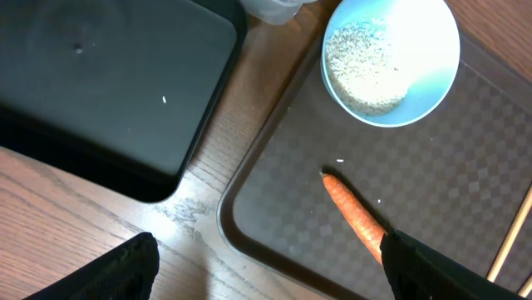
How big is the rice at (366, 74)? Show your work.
Actual size ≈ 9.1 cm
Endpoints: (346, 25), (383, 113)
Size in the image = sqrt((383 - 346)^2 + (113 - 25)^2) = 95 px
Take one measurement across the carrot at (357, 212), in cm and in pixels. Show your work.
Actual size ≈ 2.2 cm
Endpoints: (348, 221), (364, 208)
Size in the image = sqrt((364 - 348)^2 + (221 - 208)^2) = 21 px
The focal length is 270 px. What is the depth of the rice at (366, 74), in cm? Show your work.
Distance from the camera = focal length * actual size / size in the image = 270 * 9.1 / 95 = 25.9 cm
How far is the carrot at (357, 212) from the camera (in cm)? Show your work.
Distance from the camera = focal length * actual size / size in the image = 270 * 2.2 / 21 = 28.3 cm
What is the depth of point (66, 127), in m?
0.253
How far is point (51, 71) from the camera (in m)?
0.244
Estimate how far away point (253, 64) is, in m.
0.260
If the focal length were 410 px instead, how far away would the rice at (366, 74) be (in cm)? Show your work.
Distance from the camera = focal length * actual size / size in the image = 410 * 9.1 / 95 = 39.3 cm
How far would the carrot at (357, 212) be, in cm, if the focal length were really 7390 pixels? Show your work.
Distance from the camera = focal length * actual size / size in the image = 7390 * 2.2 / 21 = 774.2 cm
